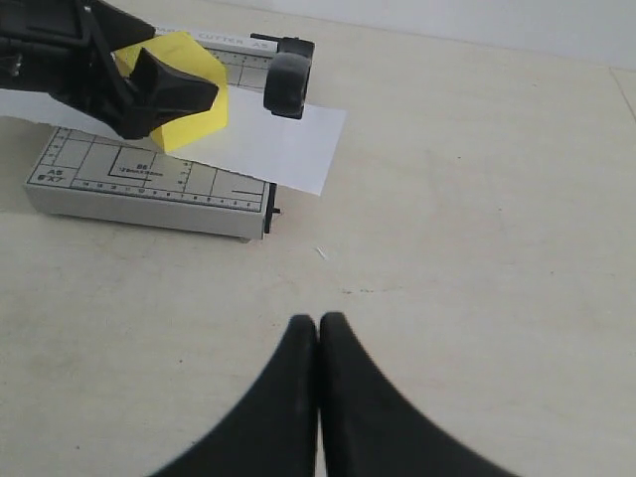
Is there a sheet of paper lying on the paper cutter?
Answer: Yes, a white sheet of paper is lying on it.
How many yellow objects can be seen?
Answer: There is one yellow object.
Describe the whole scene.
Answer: A pale wooden surface fills most of the view, with a grey paper cutter at the upper left and white paper lying across it. A black gripper reaches in from the left beside a yellow block, and another pair of dark gripper fingers shows at the bottom edge.
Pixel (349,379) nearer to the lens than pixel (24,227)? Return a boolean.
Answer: true
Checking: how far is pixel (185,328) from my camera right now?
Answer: 34.8 centimetres
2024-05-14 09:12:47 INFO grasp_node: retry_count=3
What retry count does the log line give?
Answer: 3
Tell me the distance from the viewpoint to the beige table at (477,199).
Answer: 46.5 centimetres
